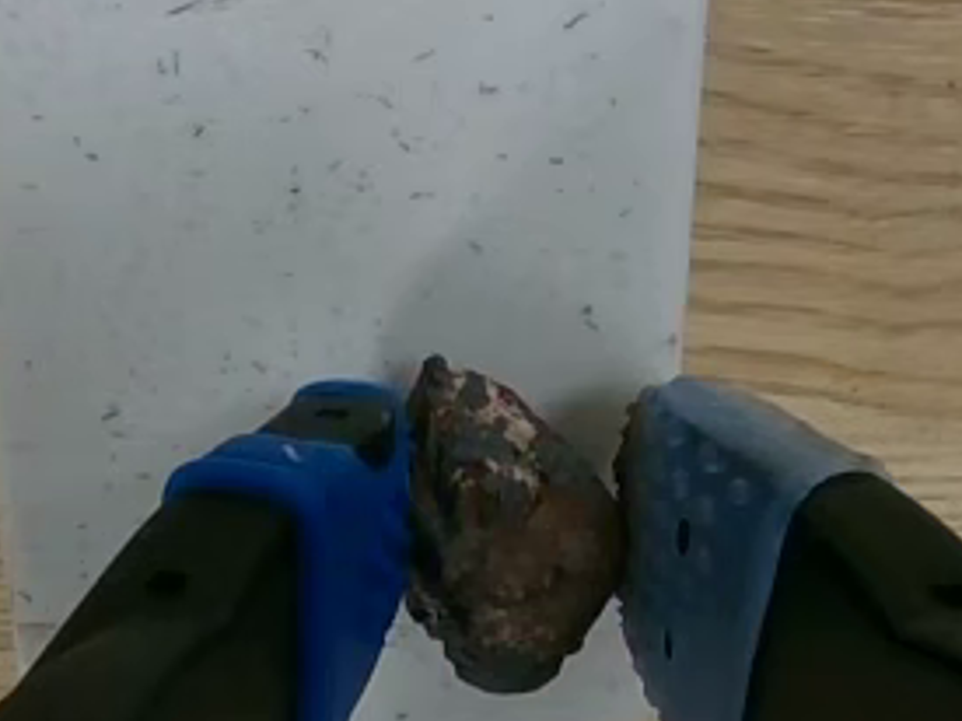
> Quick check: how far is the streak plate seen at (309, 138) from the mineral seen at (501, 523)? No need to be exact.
4 cm.
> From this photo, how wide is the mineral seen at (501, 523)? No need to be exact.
2 cm.
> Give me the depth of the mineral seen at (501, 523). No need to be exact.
13 cm.
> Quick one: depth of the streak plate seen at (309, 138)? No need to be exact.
11 cm.
